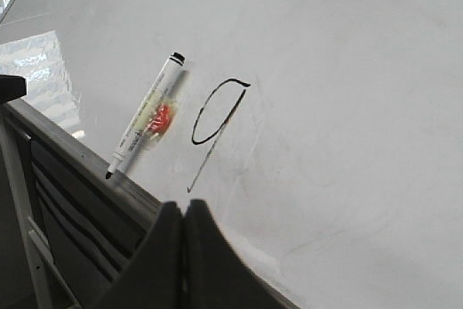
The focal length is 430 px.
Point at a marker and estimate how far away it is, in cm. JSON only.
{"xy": [167, 77], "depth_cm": 42.8}
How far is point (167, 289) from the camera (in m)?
0.073
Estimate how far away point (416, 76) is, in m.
0.282
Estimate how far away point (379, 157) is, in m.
0.273
